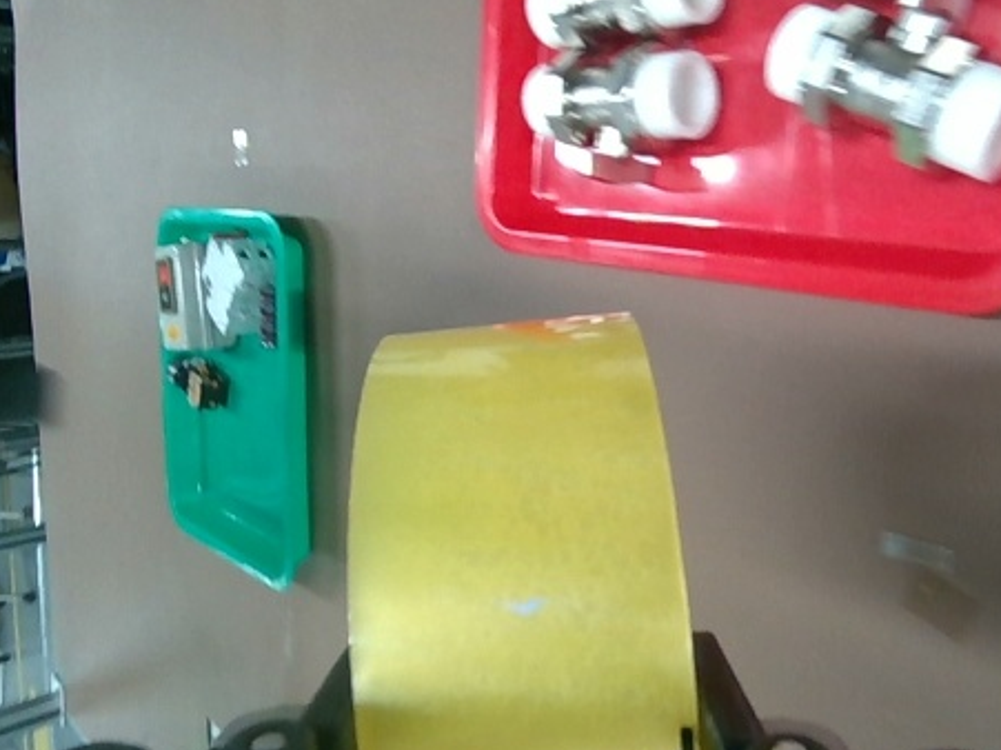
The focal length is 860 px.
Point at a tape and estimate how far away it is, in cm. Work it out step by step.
Pixel: (518, 598)
Edge pixels: (350, 624), (684, 596)
Size in pixels = √((684 − 350)² + (624 − 596)²) = 335 px
True size ≈ 5.2 cm
Depth = focal length × true size / size in pixels = 860 × 5.2 / 335 = 13.3 cm
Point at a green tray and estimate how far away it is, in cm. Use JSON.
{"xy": [236, 455], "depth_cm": 85.2}
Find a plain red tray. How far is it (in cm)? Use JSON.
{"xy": [780, 200], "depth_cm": 41.6}
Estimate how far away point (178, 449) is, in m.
0.900
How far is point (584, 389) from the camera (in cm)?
15.0
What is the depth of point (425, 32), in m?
0.591
